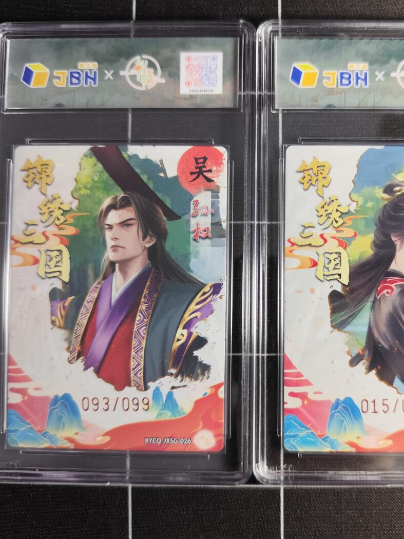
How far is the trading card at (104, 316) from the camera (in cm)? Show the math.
Edge pixels: (117, 145), (117, 450)
Actual span ~ 8.9 cm
Span in pixels = 450 - 145 = 305 px
Focal length ~ 480 px
Depth = focal length * actual span / span in pixels = 480 * 8.9 / 305 = 14.0 cm
